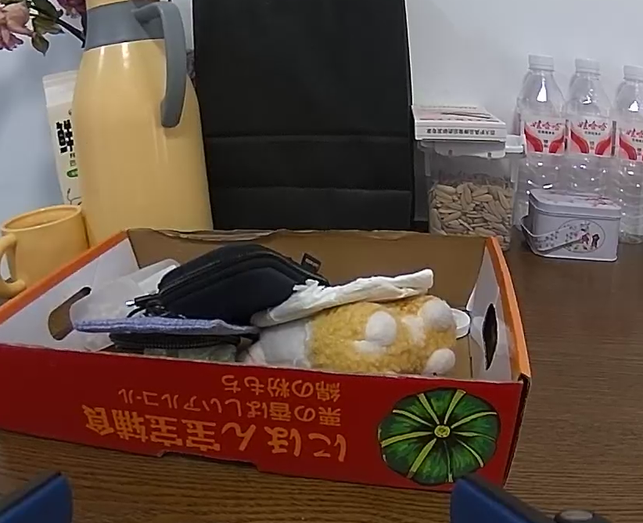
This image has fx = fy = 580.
Work out how far point (x=138, y=47) is from the camera's viewpoint. Give it in m. Just the number. 0.54
Tell me the distance from the camera to point (x=89, y=398). Give it in m. Just the number. 0.30
distance camera point (x=171, y=280)
Give it in m. Just the number. 0.32
As seen in the photo, which lies farther from the camera: point (x=625, y=341) or point (x=45, y=245)? point (x=45, y=245)
Determine the distance from point (x=625, y=341) to point (x=171, y=280). Give it in m. Just the number. 0.36
How far apart, point to point, are point (x=89, y=398) and point (x=485, y=82)? Give it in m. Just the number. 0.62
